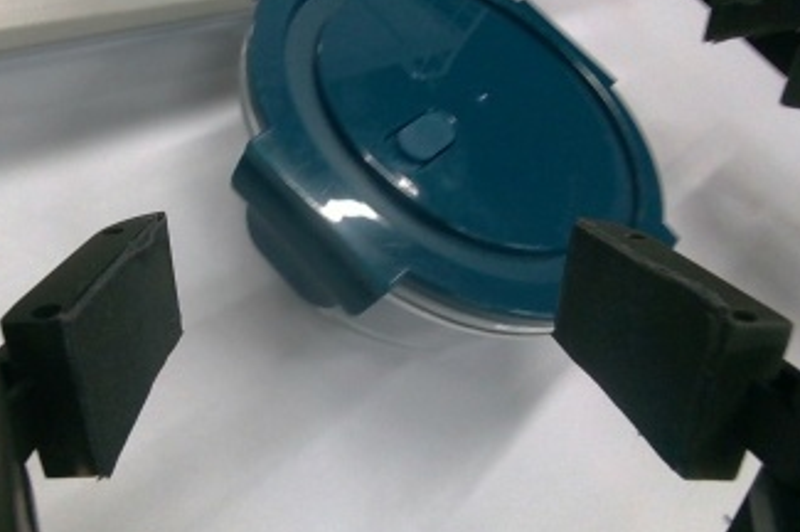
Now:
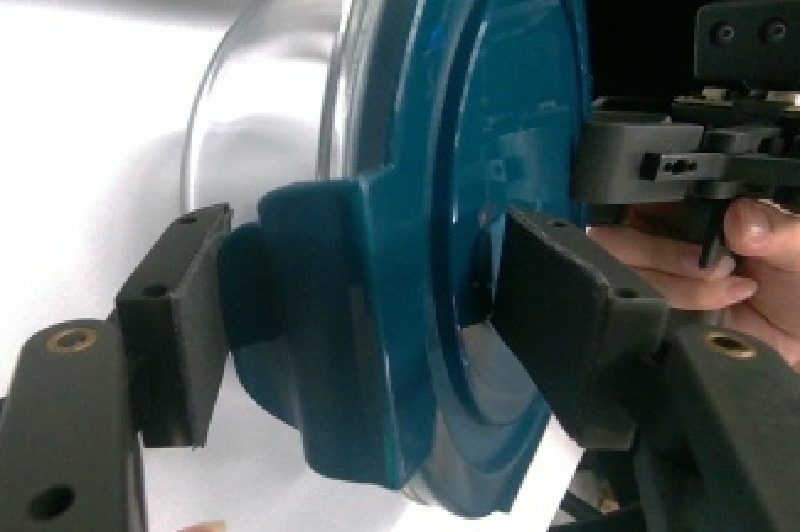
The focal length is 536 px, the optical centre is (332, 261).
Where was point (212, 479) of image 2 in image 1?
[380, 416]
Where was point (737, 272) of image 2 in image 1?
out of view
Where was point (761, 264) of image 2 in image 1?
out of view
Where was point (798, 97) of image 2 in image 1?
out of view
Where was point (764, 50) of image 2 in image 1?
out of view
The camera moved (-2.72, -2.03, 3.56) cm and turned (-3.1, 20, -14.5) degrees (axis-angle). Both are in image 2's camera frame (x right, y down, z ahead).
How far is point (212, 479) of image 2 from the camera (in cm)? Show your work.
Match in image 1: (380, 416)
Lens distortion: small
Corrected for the turn = (380, 416) rotated by (3.1, -20, 14.5) degrees = (154, 374)
Disparity in y = 374 − 479 = -105 px
Pixels from centre = 374 − 261 = 113 px
Depth = (focal length × move down − pixels from centre × move ahead) ÷ disparity = (536 × (-2.03) − 113 × 3.56) ÷ (-105) = (-1088.08 − 402.28) ÷ (-105) = -1490.36 ÷ (-105) = 14.2 cm
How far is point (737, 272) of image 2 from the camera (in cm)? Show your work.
Match in image 1: out of view, so can't triangulate
Depth by eye ≈ 24.0 cm
